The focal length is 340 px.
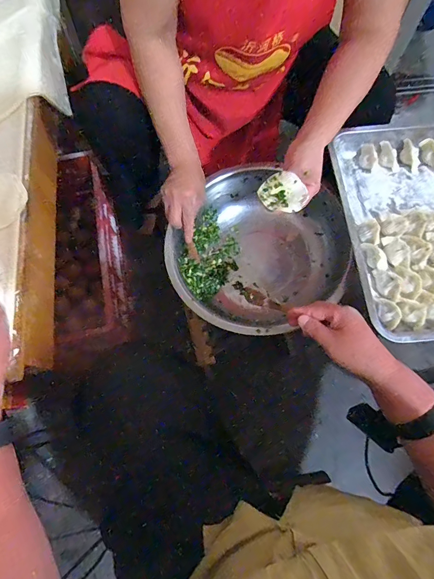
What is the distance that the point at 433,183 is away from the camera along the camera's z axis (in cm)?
62.6

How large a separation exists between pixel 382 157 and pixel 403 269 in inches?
8.90

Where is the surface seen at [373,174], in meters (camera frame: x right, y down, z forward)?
(0.293, -0.215, 0.627)

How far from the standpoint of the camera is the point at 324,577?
25.0cm

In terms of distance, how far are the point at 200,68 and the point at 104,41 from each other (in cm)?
17.7

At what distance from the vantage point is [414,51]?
43.37 inches

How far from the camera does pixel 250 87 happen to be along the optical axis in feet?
2.224

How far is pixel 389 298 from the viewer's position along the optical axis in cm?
54.0

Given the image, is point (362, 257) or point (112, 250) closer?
point (362, 257)

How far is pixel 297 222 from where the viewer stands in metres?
0.714

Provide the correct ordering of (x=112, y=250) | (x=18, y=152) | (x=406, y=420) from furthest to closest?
(x=112, y=250), (x=18, y=152), (x=406, y=420)

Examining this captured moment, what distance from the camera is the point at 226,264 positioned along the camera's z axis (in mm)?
721

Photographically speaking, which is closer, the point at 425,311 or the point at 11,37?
the point at 425,311

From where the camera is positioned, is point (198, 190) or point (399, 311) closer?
point (399, 311)

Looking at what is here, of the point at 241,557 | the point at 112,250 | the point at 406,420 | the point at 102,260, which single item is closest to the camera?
the point at 241,557

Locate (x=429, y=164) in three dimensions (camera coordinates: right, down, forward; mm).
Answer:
(396, -233, 628)

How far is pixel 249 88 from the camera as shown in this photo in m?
0.677

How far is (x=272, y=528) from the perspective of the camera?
0.348 meters

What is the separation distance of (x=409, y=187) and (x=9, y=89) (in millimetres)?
707

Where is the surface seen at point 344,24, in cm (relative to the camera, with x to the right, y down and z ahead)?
(21.8, -45.1, 57.2)

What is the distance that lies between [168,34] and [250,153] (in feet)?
1.037

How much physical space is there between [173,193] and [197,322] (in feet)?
0.803

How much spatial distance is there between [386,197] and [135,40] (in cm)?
50.1
